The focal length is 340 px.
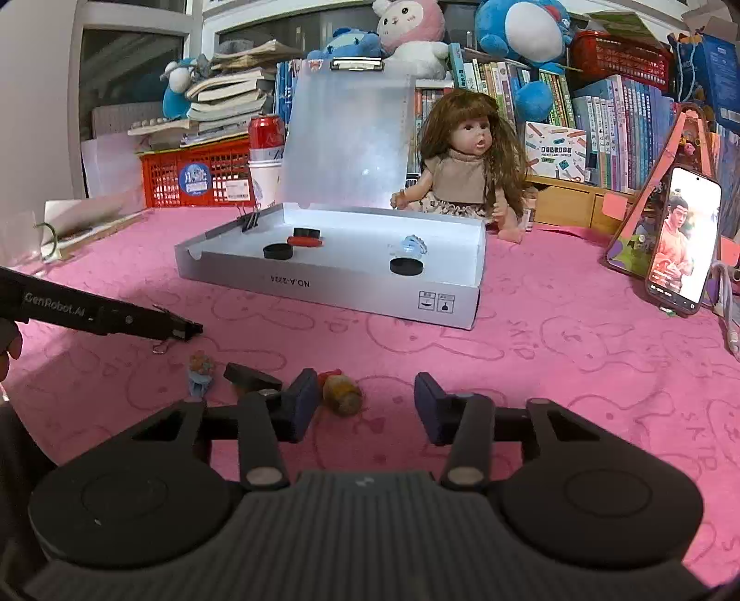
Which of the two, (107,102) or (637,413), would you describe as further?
(107,102)

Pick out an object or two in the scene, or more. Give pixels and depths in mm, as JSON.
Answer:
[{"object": "small orange-and-tan toy", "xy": [341, 393], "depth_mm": 170}]

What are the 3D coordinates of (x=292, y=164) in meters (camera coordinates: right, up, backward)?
(-0.129, 0.232, -0.577)

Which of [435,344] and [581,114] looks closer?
[435,344]

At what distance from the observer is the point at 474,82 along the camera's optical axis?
0.542m

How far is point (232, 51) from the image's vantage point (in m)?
0.650

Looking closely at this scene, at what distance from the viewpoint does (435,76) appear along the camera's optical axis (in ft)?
1.800

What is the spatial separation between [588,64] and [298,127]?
59.8 cm

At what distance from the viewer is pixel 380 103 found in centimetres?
55.1

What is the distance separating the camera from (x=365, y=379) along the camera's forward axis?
0.206m

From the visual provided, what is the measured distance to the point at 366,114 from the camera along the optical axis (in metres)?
0.557

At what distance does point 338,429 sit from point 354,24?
92.3cm

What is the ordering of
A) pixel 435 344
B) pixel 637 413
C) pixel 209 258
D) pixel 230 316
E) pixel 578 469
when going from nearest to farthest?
1. pixel 578 469
2. pixel 637 413
3. pixel 435 344
4. pixel 230 316
5. pixel 209 258

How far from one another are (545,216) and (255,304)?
0.511 metres

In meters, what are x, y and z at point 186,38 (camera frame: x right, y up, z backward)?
(-0.539, 0.770, -0.716)

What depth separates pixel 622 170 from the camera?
483 millimetres

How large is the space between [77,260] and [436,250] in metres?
0.551

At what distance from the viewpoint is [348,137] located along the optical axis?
22.23 inches
